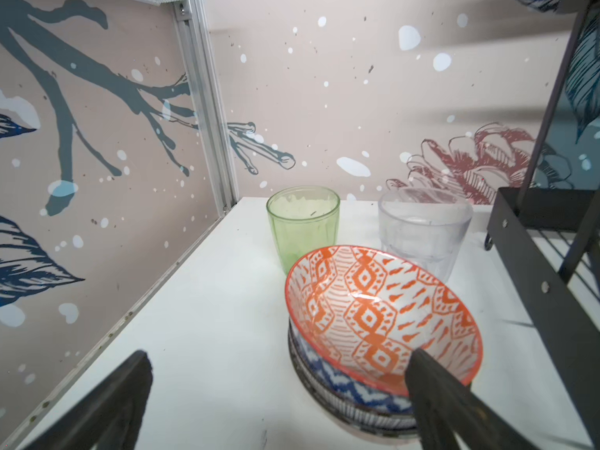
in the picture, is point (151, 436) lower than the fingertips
Yes
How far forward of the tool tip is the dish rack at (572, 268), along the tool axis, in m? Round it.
0.08 metres
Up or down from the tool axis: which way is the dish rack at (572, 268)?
Down
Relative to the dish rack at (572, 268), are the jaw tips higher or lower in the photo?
Lower
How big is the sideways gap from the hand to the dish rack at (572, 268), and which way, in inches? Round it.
Right by 8 inches
